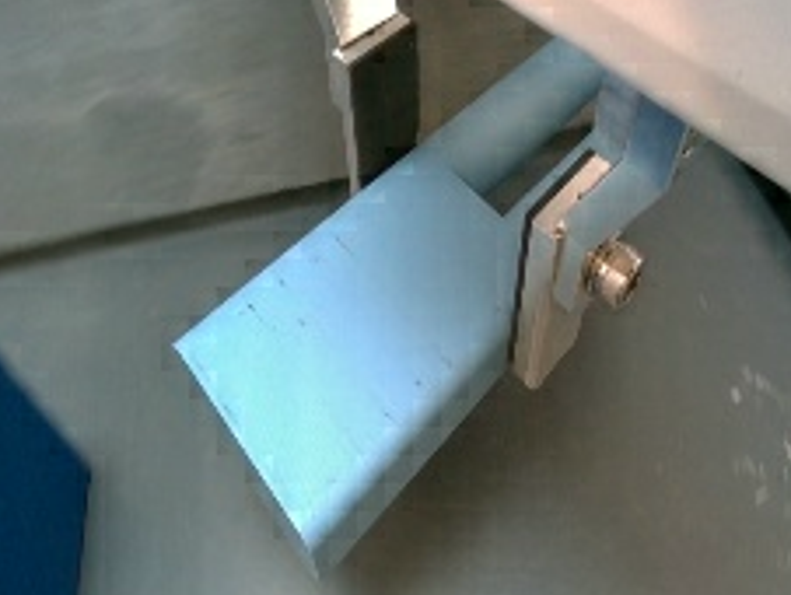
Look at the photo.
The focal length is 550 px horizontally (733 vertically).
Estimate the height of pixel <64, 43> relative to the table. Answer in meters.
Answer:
0.049 m
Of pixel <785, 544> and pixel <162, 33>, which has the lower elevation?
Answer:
pixel <785, 544>
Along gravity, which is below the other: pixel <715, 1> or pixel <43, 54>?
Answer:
pixel <43, 54>
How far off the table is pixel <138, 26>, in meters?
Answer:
0.049 m
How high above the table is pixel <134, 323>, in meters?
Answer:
0.000 m
